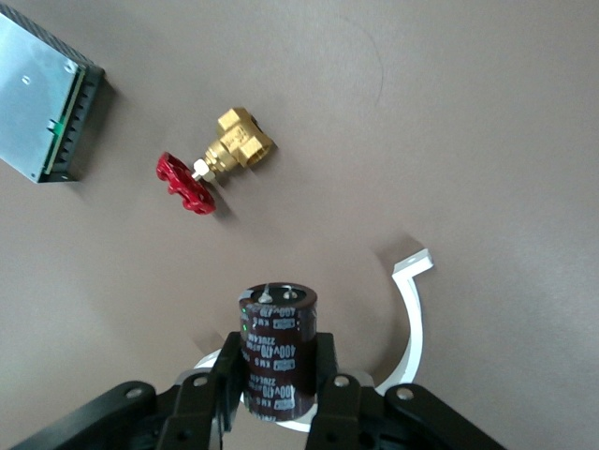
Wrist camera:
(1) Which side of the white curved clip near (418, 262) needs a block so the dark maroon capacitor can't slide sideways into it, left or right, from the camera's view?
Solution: Left.
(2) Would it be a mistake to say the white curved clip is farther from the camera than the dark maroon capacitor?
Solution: No.
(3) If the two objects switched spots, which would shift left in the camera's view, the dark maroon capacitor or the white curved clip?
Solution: The white curved clip.
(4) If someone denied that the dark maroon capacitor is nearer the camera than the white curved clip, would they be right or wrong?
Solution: Wrong.
